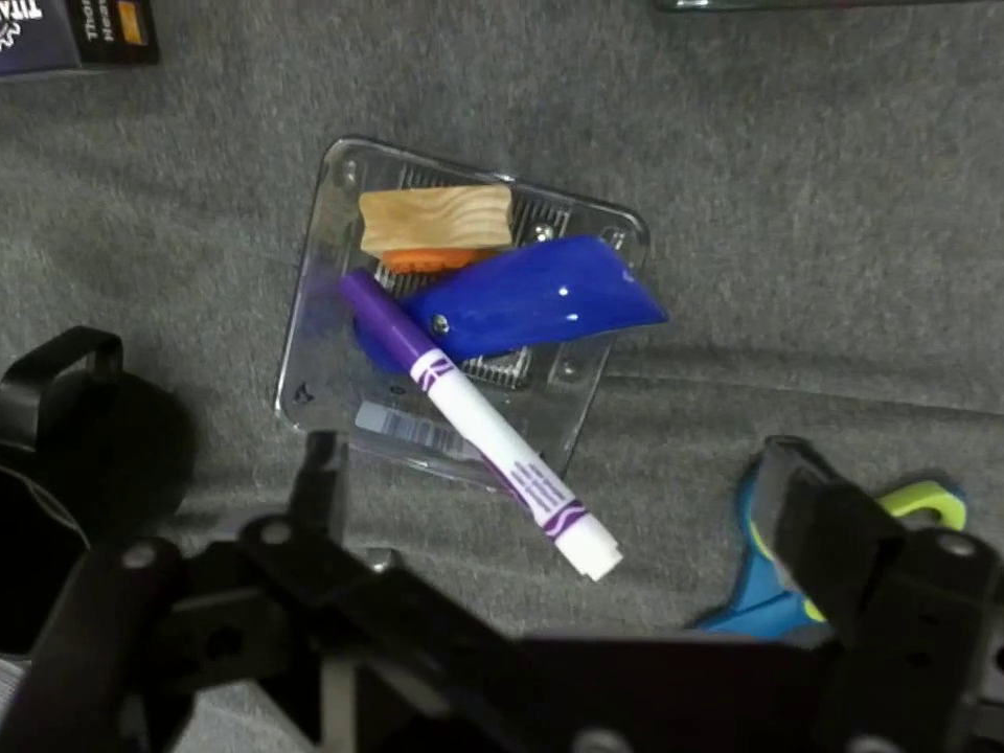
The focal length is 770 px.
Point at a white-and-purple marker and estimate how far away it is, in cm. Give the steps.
Position in the image: (479, 418)
Edges: (344, 277), (611, 570)
Size in the image = sqrt((611 - 344)^2 + (570 - 277)^2) = 396 px
True size ≈ 13.7 cm
Depth = focal length * true size / size in the image = 770 * 13.7 / 396 = 26.6 cm
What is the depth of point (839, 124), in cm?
27.6
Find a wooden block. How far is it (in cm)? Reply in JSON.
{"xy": [437, 219], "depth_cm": 25.6}
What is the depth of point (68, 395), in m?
0.286
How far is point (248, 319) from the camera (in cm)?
33.8
